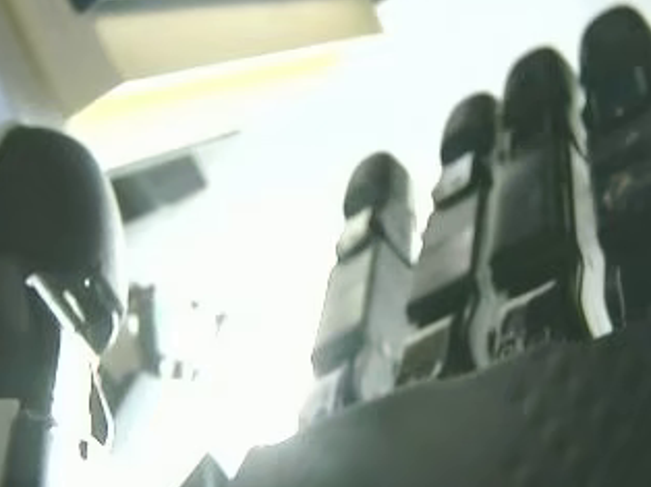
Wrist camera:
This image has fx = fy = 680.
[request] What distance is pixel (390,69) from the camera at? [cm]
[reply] 52.6 centimeters.
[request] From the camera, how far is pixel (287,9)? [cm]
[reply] 28.1 centimeters.
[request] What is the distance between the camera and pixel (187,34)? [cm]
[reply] 23.6 centimeters.
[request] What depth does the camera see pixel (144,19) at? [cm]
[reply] 22.3 centimeters.
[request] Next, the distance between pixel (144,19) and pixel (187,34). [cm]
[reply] 1.7 centimeters.
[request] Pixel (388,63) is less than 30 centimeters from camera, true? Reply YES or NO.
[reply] NO.
